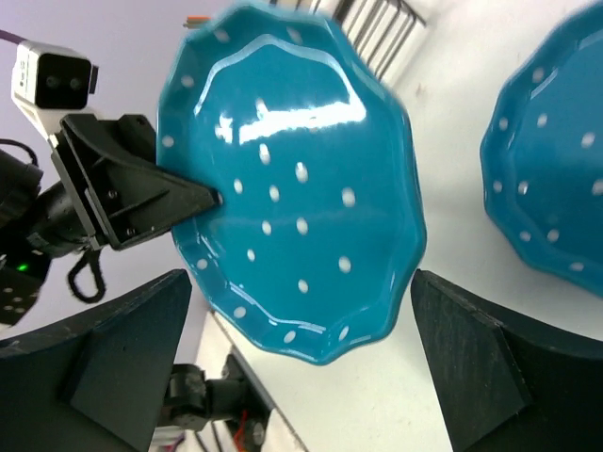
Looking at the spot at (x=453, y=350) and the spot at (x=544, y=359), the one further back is the spot at (x=453, y=350).
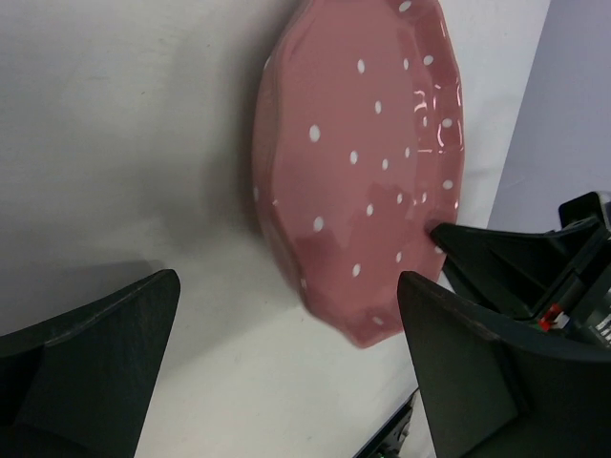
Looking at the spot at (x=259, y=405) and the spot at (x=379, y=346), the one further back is the spot at (x=379, y=346).
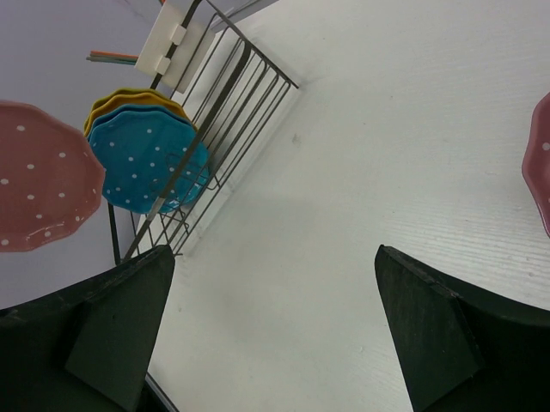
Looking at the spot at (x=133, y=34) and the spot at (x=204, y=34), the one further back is the spot at (x=133, y=34).
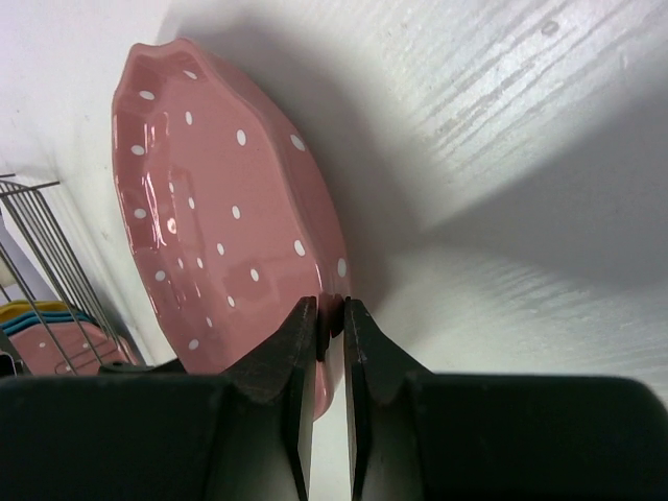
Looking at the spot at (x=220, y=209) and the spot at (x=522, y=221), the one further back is the spot at (x=220, y=209).
